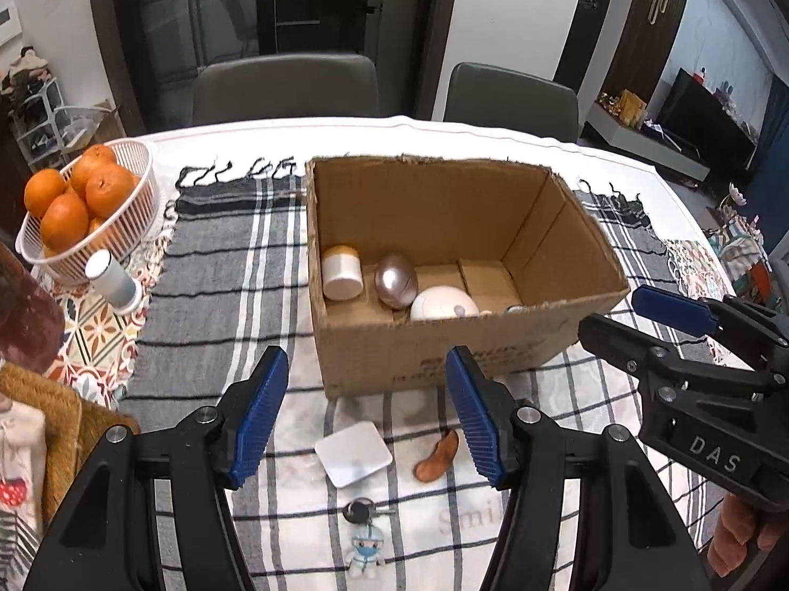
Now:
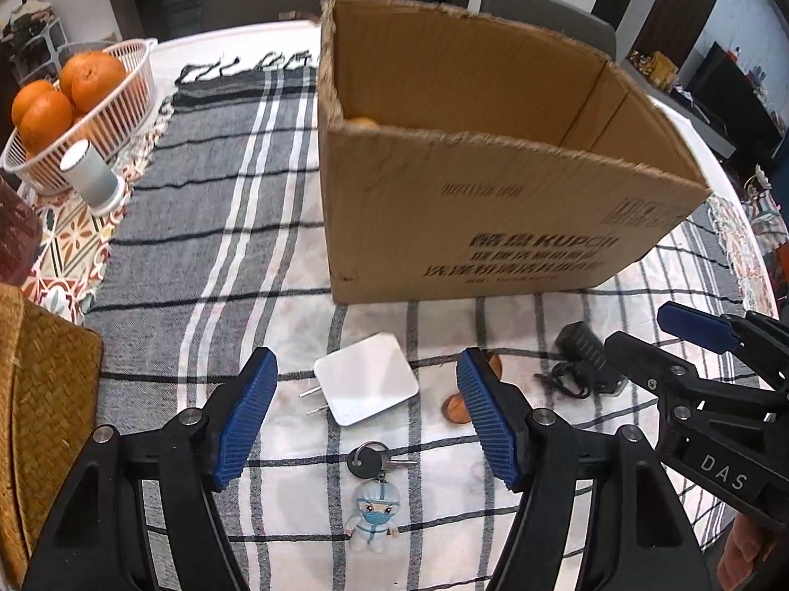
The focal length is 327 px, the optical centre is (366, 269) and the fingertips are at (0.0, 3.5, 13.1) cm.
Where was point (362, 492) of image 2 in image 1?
[355, 533]
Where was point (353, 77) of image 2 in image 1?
[332, 216]
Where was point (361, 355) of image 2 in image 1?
[349, 437]
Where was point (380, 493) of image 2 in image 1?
[368, 533]
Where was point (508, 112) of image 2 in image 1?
[463, 228]
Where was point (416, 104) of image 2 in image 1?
[385, 231]
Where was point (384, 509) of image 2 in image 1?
[372, 544]
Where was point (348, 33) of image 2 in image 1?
[327, 186]
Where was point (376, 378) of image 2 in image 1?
[361, 453]
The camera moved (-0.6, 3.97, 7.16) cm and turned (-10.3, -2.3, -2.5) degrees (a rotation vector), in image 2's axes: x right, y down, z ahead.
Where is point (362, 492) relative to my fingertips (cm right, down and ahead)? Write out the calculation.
In image 1: (355, 533)
Lens distortion: too large to triangulate
Depth ≈ 15.7 cm
Right of the camera ≈ -0.2 cm
Down from the camera ≈ 12.9 cm
Offset = (right, down, depth) - fingertips = (-0.2, 12.9, 15.7) - (0.0, 3.5, 13.1) = (-0.2, 9.4, 2.6) cm
Is that point where the fingertips would close? no
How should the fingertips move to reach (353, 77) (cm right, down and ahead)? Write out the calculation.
In image 1: (332, 216)
Lens distortion: too large to triangulate
Depth ≈ 20.6 cm
Right of the camera ≈ -1.0 cm
Down from the camera ≈ -13.9 cm
Offset = (right, down, depth) - fingertips = (-1.0, -13.9, 20.6) - (0.0, 3.5, 13.1) = (-1.0, -17.4, 7.5) cm
Is that point where the fingertips would close? no
